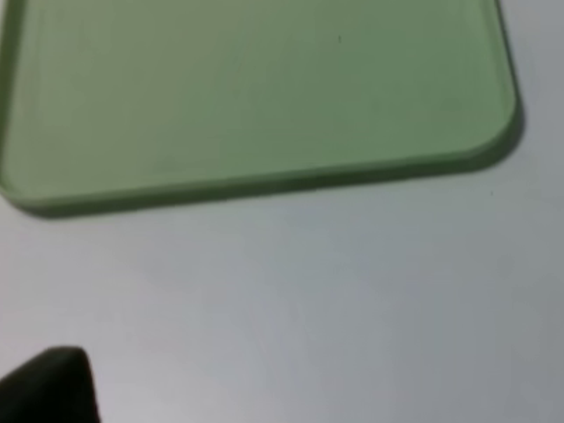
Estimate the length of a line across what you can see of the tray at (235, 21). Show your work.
Physical size ≈ 24.6 cm
Edges: (2, 32), (503, 32)
Apparent size = 503 - 2 = 501 px
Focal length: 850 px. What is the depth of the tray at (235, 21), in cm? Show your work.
Distance = focal length * physical size / apparent size = 850 * 24.6 / 501 = 41.7 cm
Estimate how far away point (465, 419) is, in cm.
33.3
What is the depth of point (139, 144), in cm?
39.5
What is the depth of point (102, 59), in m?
0.419
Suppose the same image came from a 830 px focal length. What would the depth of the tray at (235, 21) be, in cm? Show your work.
Distance = focal length * physical size / apparent size = 830 * 24.6 / 501 = 40.8 cm
